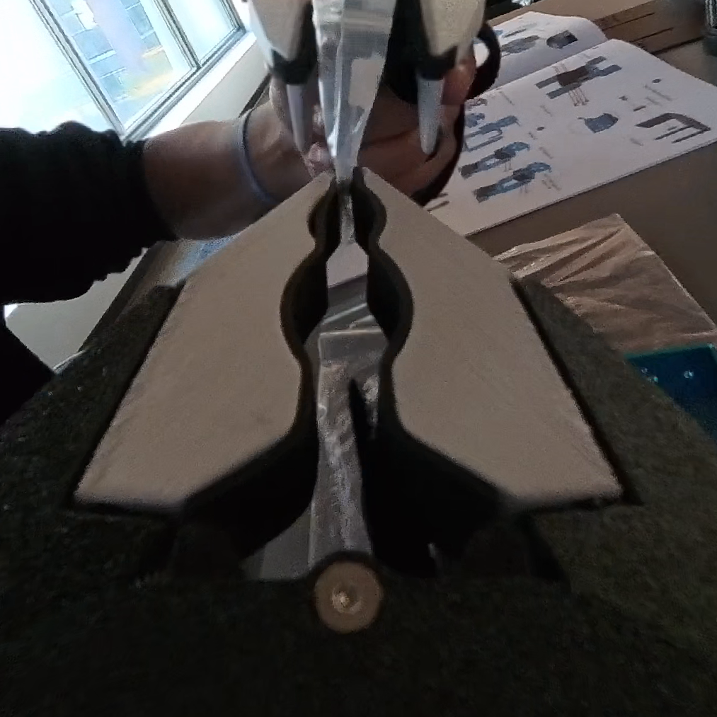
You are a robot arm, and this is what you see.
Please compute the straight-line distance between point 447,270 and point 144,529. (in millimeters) 59
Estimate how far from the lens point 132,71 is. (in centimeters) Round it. 299
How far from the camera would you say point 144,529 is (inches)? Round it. 3
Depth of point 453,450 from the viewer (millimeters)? 73
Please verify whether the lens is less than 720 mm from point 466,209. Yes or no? yes
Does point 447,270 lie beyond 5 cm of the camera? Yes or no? yes
